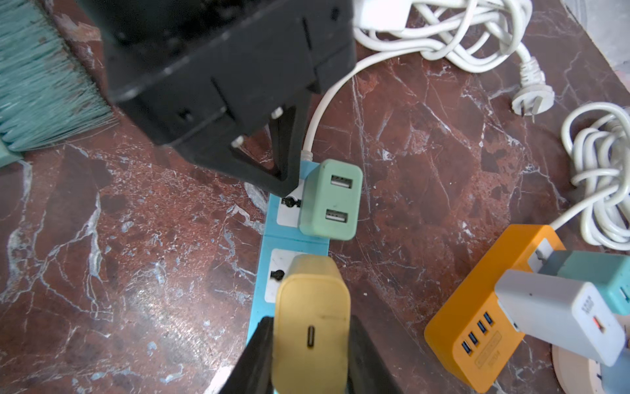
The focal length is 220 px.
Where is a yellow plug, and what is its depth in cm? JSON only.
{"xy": [311, 320], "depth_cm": 8.0}
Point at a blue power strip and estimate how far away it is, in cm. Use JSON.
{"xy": [285, 242], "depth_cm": 15.7}
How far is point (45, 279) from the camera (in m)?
0.149
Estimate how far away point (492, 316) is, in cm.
19.0
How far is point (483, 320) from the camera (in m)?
0.187
